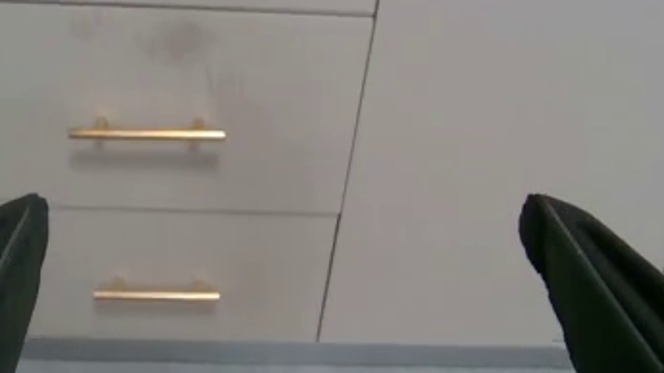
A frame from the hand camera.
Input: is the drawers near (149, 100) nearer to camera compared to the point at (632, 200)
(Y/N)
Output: Y
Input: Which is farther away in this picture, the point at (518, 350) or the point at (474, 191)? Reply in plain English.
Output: The point at (518, 350) lies farther out.
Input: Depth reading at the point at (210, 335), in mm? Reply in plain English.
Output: It's about 823mm away.
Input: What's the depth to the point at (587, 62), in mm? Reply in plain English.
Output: The depth is 648mm.
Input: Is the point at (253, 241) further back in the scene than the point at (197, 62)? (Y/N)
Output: Y
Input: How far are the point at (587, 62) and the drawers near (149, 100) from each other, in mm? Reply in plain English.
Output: approx 423mm
